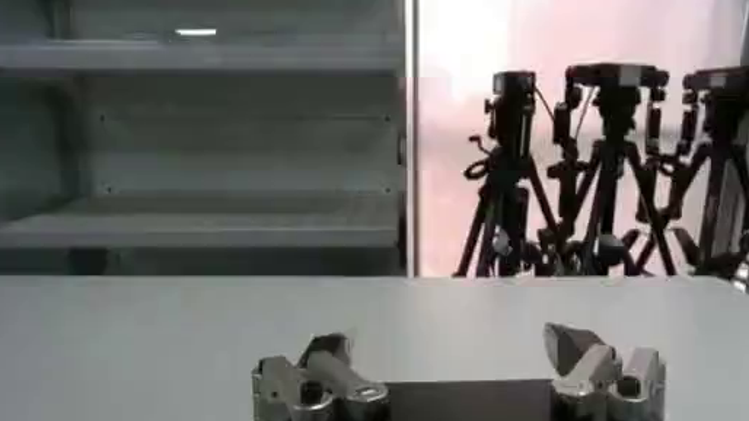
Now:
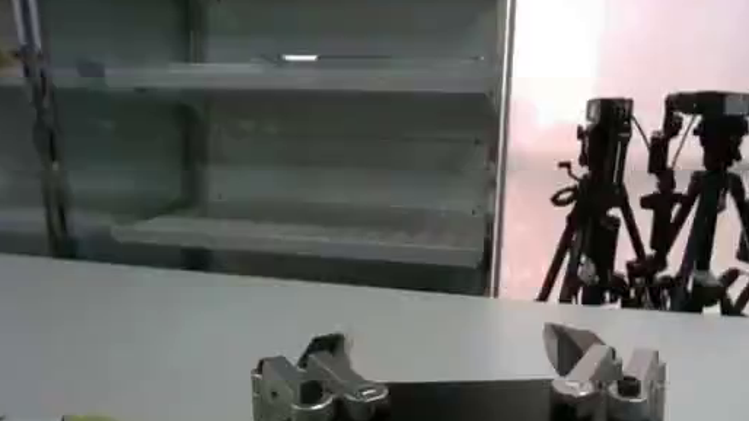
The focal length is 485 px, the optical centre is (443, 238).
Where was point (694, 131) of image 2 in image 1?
[593, 102]
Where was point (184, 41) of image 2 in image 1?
[45, 14]
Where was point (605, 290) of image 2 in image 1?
[519, 259]
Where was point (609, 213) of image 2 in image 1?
[519, 184]
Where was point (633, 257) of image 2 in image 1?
[543, 225]
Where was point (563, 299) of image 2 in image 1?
[480, 272]
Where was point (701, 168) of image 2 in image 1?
[601, 137]
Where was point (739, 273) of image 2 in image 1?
[638, 233]
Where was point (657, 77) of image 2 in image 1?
[561, 50]
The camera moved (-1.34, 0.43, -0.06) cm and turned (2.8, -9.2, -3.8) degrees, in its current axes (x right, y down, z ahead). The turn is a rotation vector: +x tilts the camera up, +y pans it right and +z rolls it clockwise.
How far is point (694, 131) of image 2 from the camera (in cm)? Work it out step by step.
In image 1: (593, 102)
Lens distortion: small
Without the rotation = (593, 102) rotated by (-2.8, 9.2, 3.8) degrees = (690, 132)
Shift in x = 690 - 694 = -4 px, too small to triangulate
Depth by eye: about 110.3 cm
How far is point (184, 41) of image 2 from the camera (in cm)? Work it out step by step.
In image 1: (45, 14)
Lens distortion: small
Without the rotation = (45, 14) rotated by (-2.8, 9.2, 3.8) degrees = (180, 43)
Shift in x = 180 - 184 = -4 px, too small to triangulate
Depth by eye: about 137.8 cm
